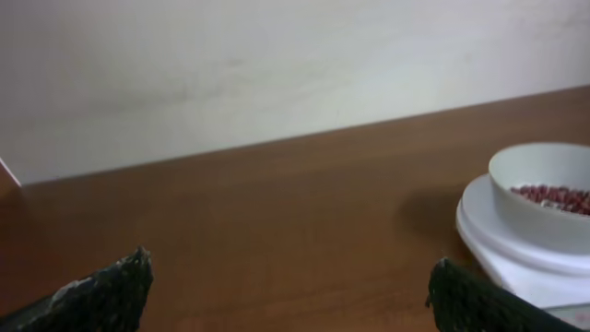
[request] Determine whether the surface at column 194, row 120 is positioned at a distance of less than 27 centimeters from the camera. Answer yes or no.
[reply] No.
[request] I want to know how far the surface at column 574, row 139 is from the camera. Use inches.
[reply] 18.2
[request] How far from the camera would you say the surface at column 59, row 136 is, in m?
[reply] 0.587
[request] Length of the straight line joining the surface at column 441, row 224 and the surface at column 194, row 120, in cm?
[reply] 47.4
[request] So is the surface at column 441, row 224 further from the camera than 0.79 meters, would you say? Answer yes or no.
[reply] No.
